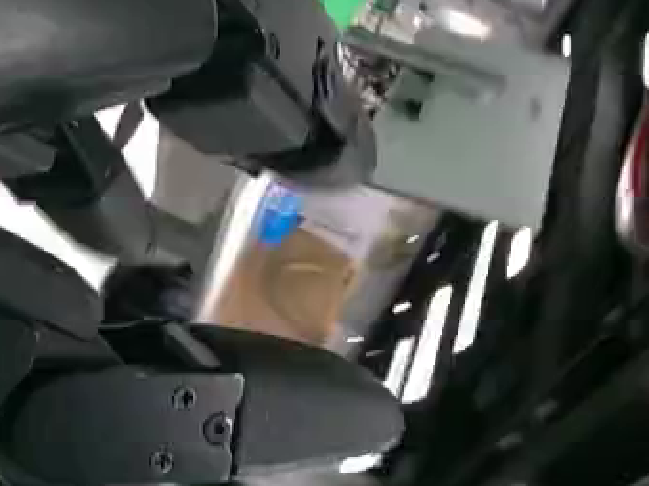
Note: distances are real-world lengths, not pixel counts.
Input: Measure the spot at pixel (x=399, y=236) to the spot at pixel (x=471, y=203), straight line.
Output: About 15.5 ft, straight-line.
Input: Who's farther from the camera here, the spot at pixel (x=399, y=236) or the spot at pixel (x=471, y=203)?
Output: Farther: the spot at pixel (x=399, y=236)
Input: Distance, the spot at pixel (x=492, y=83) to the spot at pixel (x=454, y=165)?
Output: The distance is about 0.7 ft.
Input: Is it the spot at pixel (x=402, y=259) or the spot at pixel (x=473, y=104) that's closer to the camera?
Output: the spot at pixel (x=473, y=104)
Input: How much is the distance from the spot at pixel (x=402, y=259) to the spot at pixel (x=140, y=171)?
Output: Straight line: 17.7 ft.
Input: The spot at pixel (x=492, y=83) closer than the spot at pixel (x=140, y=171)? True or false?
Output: False
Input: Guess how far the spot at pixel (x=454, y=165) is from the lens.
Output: Around 4.7 ft.
